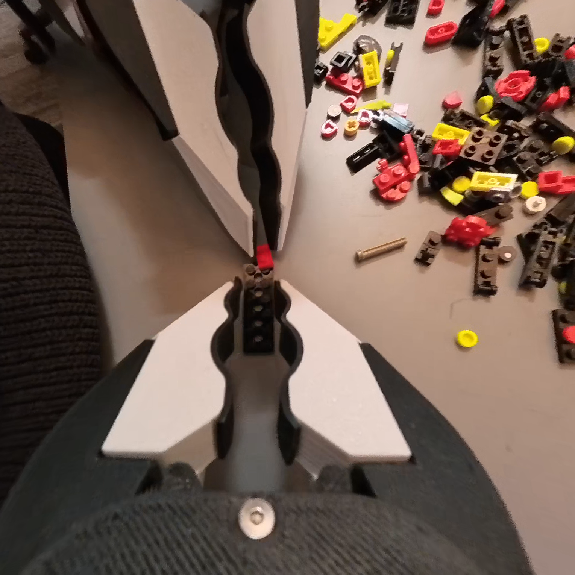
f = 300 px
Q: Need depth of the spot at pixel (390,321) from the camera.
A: Roughly 6.1 in.
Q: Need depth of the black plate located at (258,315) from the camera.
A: Roughly 6.1 in.
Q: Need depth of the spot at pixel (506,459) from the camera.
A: Roughly 5.4 in.
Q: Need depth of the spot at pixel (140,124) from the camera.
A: Roughly 7.7 in.
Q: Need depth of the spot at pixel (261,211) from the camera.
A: Roughly 6.1 in.
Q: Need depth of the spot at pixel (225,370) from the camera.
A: Roughly 5.9 in.
